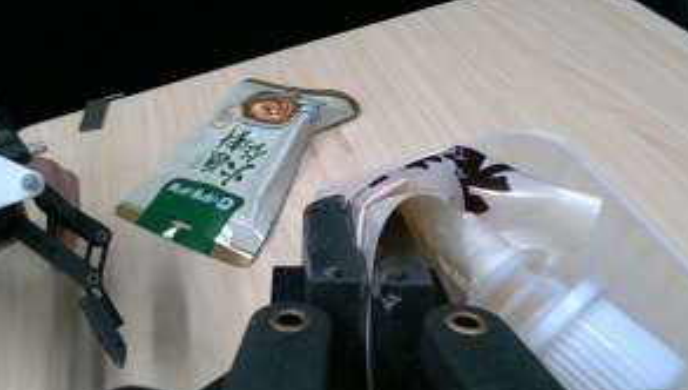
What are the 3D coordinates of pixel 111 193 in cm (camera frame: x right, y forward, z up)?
(-18.6, 39.2, 0.1)

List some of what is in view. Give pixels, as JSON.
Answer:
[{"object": "pouch", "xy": [459, 186]}]

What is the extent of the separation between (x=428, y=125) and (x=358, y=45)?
0.445 ft

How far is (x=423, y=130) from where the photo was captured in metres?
0.411

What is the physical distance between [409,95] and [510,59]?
0.099 meters

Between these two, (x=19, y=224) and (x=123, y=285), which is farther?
(x=123, y=285)

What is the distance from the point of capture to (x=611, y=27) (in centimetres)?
48.5

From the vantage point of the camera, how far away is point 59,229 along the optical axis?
9.63 inches

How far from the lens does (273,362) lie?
61 mm

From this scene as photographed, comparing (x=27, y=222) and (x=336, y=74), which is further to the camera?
(x=336, y=74)

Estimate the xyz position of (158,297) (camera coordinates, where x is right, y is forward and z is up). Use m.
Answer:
(-0.122, 0.325, -0.067)

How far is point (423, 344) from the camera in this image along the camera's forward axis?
0.070 m

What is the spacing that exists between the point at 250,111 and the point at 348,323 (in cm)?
36.5

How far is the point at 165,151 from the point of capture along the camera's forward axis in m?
0.419

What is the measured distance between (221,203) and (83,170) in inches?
5.70

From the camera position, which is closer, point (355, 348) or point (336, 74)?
point (355, 348)

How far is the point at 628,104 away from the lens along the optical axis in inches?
16.27

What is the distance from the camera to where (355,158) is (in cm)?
39.5
